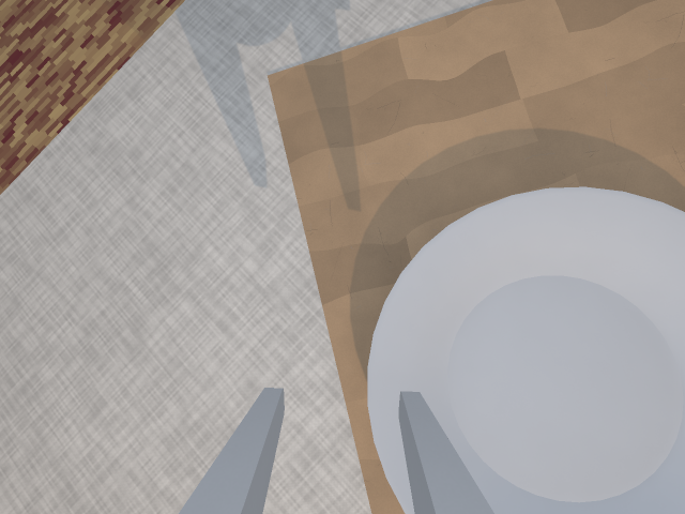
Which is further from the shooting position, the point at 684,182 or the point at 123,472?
the point at 123,472

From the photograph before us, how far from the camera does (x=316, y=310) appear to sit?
0.197 metres

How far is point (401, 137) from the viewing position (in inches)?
7.88

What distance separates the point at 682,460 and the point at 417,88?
24.2 cm

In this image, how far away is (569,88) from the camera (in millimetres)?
190

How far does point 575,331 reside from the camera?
0.560 feet

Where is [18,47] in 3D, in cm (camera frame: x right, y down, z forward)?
(-138.2, -89.3, 136.6)

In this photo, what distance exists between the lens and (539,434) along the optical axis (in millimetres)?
167

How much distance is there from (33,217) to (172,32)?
0.168 metres

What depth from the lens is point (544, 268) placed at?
175mm

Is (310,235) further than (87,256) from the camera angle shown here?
No

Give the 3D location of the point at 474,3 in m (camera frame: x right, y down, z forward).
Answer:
(0.085, -0.164, 0.207)

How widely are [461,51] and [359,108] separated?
7.3 centimetres

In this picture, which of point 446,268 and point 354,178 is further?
point 354,178

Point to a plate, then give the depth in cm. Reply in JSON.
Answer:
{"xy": [545, 352], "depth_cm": 17.1}

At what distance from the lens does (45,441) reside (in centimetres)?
20.9

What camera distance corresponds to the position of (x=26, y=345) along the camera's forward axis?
22.0 centimetres

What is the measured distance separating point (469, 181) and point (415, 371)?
4.49 inches
